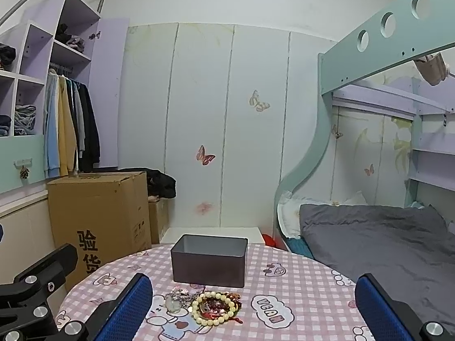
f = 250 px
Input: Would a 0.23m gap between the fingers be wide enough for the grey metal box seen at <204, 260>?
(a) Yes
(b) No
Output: (a)
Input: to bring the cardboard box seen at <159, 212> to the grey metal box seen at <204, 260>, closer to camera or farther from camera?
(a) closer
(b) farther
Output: (a)
